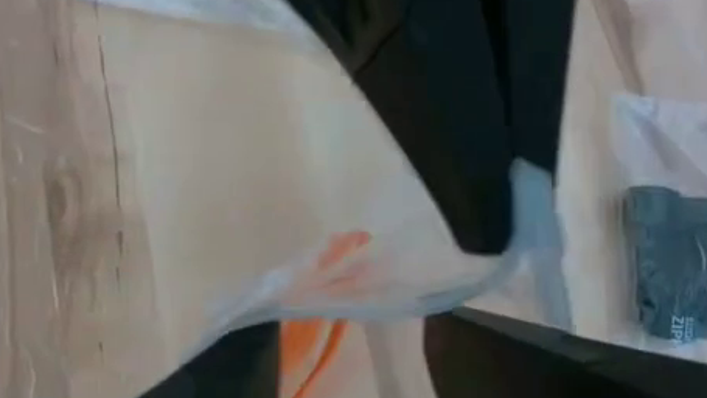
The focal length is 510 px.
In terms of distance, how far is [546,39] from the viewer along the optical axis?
0.241 ft

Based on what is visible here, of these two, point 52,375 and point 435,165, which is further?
point 52,375

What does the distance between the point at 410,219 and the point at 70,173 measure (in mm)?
165

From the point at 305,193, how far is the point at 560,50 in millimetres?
179

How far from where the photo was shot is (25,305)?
208 millimetres

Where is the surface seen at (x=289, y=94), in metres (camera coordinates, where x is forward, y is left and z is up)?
(0.257, 0.033, 0.053)

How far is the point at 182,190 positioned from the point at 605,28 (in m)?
0.25

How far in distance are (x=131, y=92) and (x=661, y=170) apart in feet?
0.91

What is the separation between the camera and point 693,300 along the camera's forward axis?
0.807 ft

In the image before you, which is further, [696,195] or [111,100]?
[696,195]

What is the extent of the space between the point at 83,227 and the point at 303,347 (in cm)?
11.6

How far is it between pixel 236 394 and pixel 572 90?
26.9cm

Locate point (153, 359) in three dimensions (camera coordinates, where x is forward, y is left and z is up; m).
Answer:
(0.212, 0.089, -0.072)

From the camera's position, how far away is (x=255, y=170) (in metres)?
0.24

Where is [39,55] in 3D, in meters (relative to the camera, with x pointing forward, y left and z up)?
(0.239, 0.156, 0.071)

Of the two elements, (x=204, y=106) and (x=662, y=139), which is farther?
(x=662, y=139)

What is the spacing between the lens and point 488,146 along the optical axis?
7.4 cm

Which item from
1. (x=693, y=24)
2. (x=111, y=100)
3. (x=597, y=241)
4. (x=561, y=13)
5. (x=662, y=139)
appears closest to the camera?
(x=561, y=13)

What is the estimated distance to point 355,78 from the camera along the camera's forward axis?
0.294 ft

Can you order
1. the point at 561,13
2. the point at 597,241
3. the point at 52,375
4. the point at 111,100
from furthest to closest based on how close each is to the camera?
1. the point at 597,241
2. the point at 111,100
3. the point at 52,375
4. the point at 561,13

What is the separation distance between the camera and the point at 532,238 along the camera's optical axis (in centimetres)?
7.8

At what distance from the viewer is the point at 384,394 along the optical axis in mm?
226

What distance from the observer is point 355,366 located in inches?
8.93
